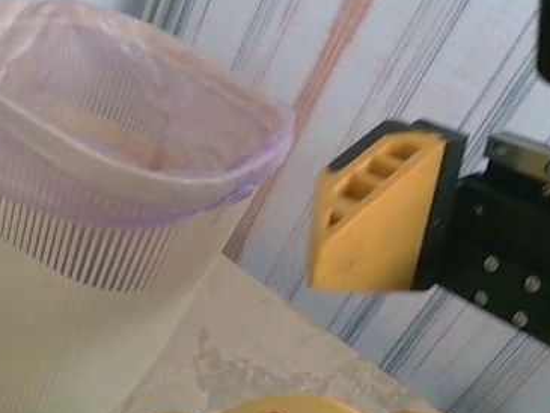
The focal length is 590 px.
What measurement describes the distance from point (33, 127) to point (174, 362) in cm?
37.3

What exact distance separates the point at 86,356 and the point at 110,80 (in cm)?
27.3

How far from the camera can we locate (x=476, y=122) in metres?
0.724

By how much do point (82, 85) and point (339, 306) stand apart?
490 mm

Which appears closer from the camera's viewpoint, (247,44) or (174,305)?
(174,305)

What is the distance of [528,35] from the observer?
675 mm

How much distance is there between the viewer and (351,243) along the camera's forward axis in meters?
0.173

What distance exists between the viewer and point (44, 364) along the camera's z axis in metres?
0.440

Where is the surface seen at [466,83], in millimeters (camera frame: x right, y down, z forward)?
(234, -150, 718)

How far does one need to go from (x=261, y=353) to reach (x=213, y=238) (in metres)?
0.320

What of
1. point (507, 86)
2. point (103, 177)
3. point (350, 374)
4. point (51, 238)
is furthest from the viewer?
point (350, 374)

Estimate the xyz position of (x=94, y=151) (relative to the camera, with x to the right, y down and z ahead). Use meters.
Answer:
(-0.104, -0.032, 0.342)

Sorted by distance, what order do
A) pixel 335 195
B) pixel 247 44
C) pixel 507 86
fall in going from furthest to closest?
pixel 247 44, pixel 507 86, pixel 335 195

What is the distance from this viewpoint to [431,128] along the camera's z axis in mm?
200

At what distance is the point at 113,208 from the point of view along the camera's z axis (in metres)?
0.358

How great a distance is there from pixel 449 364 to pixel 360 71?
0.424 metres

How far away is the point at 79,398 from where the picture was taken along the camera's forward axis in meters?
0.472

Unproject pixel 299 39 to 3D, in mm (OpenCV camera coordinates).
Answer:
(33, -222, 793)

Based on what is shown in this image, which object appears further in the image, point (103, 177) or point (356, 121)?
point (356, 121)

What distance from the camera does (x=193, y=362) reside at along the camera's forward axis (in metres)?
0.656

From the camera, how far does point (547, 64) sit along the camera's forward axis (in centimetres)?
16.9

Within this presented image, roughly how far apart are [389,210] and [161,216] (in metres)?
0.215

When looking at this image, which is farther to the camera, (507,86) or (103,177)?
(507,86)
